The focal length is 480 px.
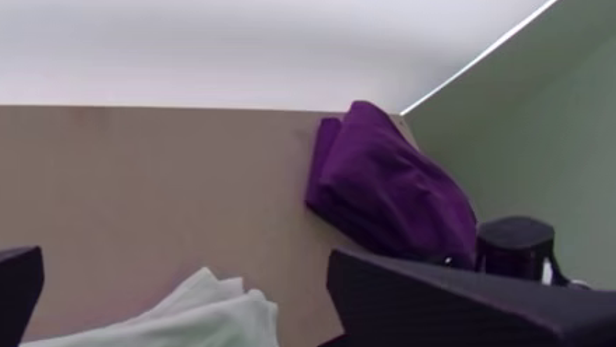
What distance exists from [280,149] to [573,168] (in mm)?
1503

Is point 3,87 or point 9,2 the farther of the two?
point 3,87

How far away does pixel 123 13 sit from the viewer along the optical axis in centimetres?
45.4

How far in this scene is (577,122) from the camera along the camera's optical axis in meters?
1.675

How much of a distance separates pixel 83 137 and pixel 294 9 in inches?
12.29

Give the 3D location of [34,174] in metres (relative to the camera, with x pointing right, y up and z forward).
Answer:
(-0.249, -0.003, 0.393)

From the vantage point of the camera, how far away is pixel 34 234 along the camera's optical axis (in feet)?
1.214

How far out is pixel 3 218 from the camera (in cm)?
35.4

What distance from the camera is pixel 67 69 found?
48.8 cm

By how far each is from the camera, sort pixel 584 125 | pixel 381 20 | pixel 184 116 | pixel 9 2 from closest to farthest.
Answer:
pixel 9 2, pixel 184 116, pixel 381 20, pixel 584 125

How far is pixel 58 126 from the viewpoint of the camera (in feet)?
1.410

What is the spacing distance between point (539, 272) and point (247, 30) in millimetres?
440

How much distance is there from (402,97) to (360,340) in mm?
1104

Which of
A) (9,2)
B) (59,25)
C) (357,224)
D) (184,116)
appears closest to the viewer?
(9,2)

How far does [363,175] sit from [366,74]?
362 mm

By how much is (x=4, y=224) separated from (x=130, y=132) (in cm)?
17.7

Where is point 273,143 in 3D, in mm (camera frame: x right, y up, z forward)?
(-45, 40, 637)

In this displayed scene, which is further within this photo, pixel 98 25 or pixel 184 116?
pixel 184 116

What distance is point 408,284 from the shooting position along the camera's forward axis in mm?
84

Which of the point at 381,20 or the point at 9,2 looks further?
the point at 381,20

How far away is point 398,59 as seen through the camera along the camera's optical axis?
36.04 inches

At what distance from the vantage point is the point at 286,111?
0.685 meters

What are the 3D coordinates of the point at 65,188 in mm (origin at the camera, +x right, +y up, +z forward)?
(-224, -16, 410)
